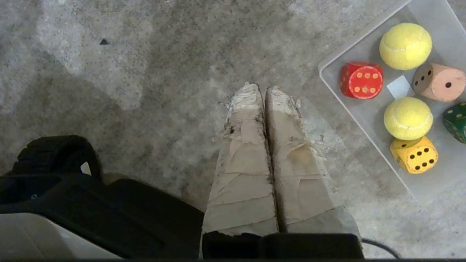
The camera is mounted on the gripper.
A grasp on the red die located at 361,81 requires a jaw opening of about 58 mm.
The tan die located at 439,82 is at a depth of 396 mm.
